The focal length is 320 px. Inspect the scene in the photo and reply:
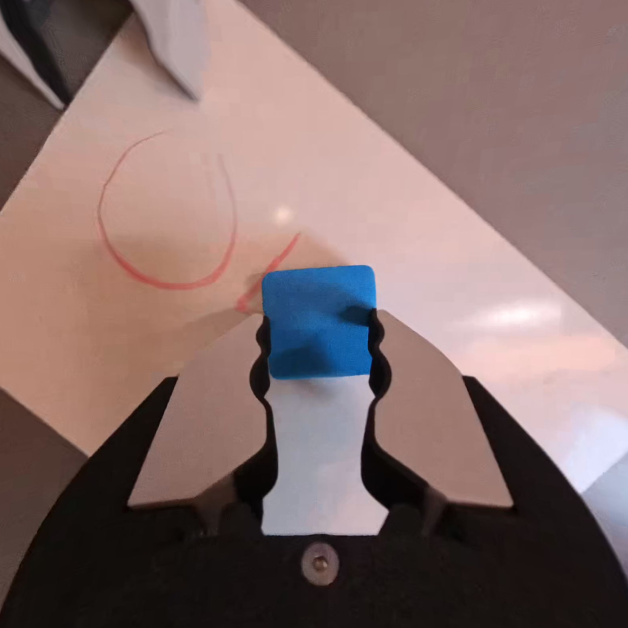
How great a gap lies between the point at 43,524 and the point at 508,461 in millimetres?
92

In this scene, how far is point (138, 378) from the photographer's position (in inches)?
6.81

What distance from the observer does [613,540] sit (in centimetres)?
15.9

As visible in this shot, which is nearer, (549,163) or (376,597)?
(376,597)

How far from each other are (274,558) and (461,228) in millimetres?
158

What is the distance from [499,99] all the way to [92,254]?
0.702 ft

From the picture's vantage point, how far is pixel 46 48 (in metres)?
0.16

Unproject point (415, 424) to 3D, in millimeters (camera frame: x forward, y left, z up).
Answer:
(76, -25, -27)

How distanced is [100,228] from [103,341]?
0.06 m

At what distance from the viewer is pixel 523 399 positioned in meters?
0.16

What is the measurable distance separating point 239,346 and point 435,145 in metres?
0.13

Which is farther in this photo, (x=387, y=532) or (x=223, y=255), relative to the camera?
(x=223, y=255)

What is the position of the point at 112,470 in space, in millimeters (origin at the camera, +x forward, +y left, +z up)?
(66, 42, -33)

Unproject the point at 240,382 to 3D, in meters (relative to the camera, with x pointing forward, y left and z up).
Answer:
(0.090, 0.021, -0.020)

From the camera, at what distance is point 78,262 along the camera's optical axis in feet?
0.57

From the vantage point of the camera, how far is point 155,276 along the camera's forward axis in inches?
6.72

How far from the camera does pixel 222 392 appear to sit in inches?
3.40

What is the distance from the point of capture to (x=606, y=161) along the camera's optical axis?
154 millimetres

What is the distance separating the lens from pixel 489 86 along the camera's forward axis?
0.514 ft

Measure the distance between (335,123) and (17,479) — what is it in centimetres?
26.0
